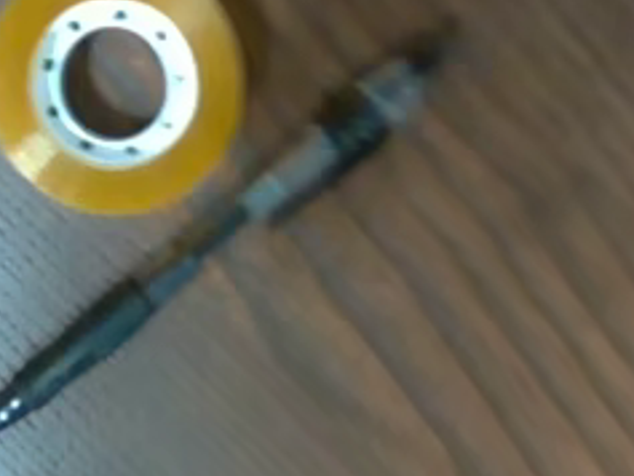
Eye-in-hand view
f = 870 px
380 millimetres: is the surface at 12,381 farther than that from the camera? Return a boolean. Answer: False
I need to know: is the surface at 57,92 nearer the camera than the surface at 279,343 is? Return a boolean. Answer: True
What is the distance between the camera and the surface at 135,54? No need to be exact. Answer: ~199 millimetres.
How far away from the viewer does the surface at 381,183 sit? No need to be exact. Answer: ~214 millimetres.
